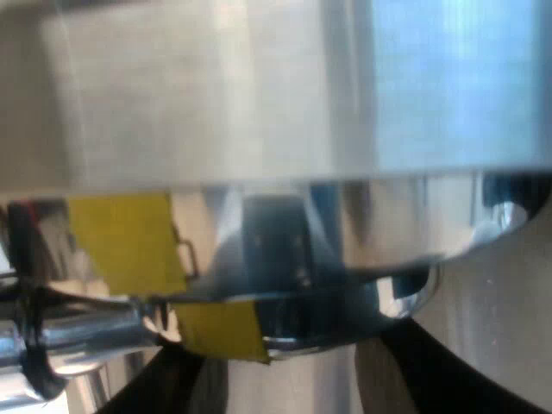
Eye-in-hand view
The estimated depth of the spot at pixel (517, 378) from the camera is 7 inches.
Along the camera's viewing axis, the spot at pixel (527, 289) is 6 inches out.
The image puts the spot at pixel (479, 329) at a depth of 7 inches.
